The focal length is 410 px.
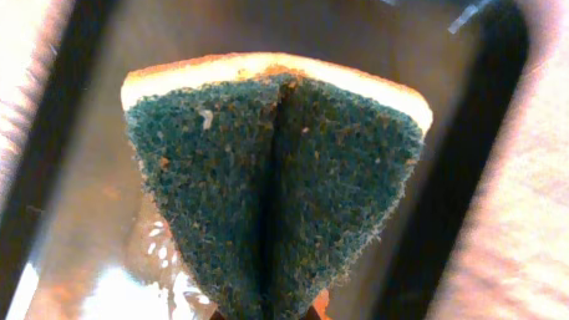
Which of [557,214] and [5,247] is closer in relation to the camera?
[5,247]

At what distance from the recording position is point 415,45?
0.691 ft

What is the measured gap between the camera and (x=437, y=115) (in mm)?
214

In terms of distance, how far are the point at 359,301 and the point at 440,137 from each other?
96mm

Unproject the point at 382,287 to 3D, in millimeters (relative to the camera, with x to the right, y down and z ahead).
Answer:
(52, 67, 216)

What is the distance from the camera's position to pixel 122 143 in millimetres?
195

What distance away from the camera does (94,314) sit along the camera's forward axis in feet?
0.649

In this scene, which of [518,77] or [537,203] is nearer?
[518,77]

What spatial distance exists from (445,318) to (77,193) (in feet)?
0.678

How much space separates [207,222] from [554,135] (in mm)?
229

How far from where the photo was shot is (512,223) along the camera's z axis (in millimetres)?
229

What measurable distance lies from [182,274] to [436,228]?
0.128 metres

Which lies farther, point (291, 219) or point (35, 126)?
point (35, 126)

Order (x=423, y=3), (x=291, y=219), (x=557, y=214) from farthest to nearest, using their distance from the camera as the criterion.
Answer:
(x=557, y=214), (x=423, y=3), (x=291, y=219)

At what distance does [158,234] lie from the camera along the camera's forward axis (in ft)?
0.655

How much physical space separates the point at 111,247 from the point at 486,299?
205mm

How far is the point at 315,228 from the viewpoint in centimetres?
7.1

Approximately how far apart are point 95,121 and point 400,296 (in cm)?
17.6

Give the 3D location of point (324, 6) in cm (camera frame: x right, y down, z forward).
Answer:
(2.0, -7.6, 20.4)

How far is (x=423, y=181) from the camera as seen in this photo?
0.704 feet

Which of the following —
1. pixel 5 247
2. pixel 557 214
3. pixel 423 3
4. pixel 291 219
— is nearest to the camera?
pixel 291 219

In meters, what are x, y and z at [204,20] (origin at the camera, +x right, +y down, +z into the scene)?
(-0.039, -0.068, 0.197)

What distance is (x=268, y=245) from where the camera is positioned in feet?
0.253
